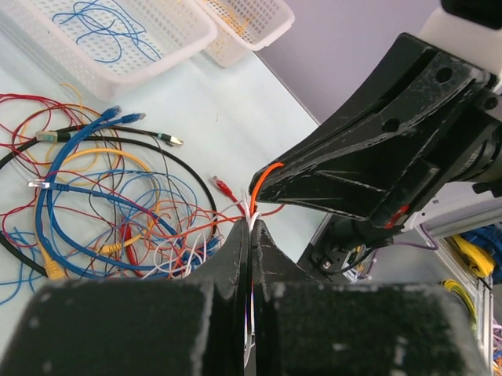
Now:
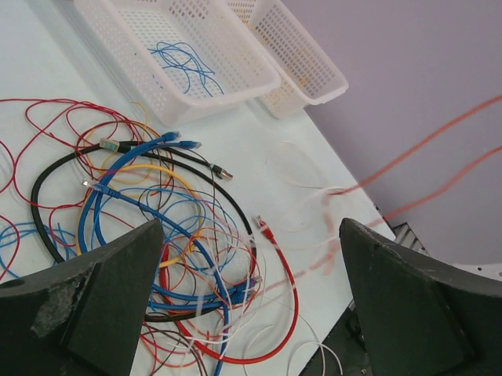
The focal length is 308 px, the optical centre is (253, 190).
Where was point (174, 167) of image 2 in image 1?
[121, 144]
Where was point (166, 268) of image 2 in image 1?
[131, 245]
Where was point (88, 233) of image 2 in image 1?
[47, 229]
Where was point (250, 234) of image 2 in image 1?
[209, 196]
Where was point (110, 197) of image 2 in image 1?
[60, 192]
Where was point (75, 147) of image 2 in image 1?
[11, 146]
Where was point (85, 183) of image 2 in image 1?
[31, 184]
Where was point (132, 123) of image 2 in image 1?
[66, 107]
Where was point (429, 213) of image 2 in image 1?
hidden
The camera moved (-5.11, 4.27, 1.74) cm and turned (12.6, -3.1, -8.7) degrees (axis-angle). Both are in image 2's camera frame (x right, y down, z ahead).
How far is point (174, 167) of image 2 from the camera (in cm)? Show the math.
Same point in image 1: (121, 144)
Lens distortion: small
Without the rotation = (121, 144) rotated by (-12.6, 3.1, 8.7) degrees = (145, 195)
Parallax in x = 145 − 174 = -29 px
Pixels from centre = 145 − 253 = -108 px
Depth = (focal length × move right − pixels from centre × move ahead) / parallax = (308 × (-5.11) − (-108) × 1.74) / (-29) = (-1573.88 − (-187.92)) / (-29) = -1385.96 / (-29) = 47.8 cm
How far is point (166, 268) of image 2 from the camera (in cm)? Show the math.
Same point in image 1: (131, 245)
Lens distortion: small
Without the rotation = (131, 245) rotated by (-12.6, 3.1, 8.7) degrees = (131, 297)
Parallax in x = 131 − 166 = -35 px
Pixels from centre = 131 − 253 = -122 px
Depth = (focal length × move right − pixels from centre × move ahead) / parallax = (308 × (-5.11) − (-122) × 1.74) / (-35) = (-1573.88 − (-212.28)) / (-35) = -1361.6 / (-35) = 38.9 cm
